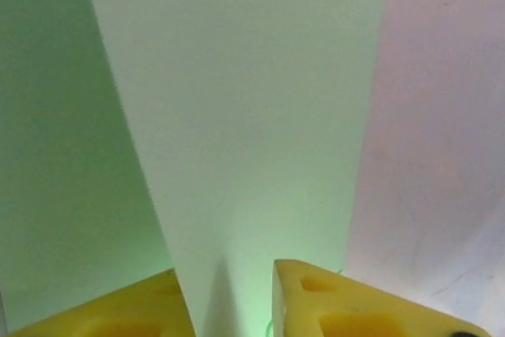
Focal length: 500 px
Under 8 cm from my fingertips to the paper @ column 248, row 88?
Yes
